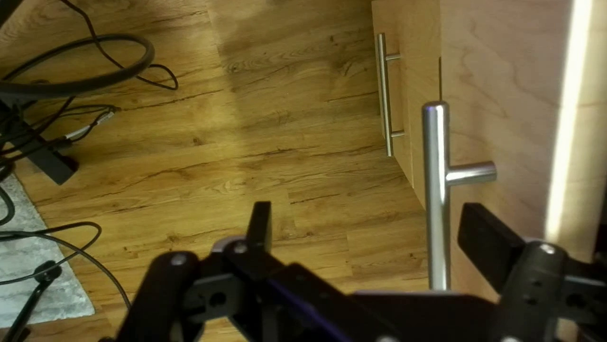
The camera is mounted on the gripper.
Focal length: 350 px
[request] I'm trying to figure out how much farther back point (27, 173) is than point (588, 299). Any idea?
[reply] 35.3 in
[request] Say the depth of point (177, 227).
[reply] 42.3 in
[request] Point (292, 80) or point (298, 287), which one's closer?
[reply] point (298, 287)
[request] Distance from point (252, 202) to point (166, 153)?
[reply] 10.9 in
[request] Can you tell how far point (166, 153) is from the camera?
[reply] 38.3 in
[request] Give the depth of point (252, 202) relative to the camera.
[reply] 40.5 in
